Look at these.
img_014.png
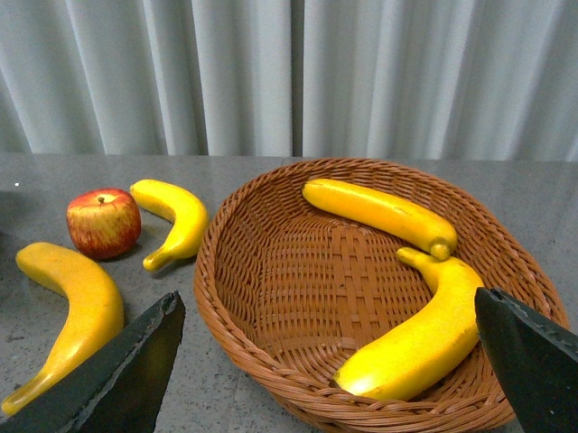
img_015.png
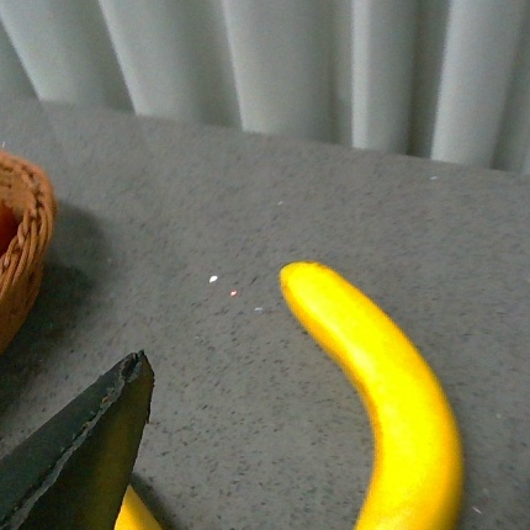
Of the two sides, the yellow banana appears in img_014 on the left.
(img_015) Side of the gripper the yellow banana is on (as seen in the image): right
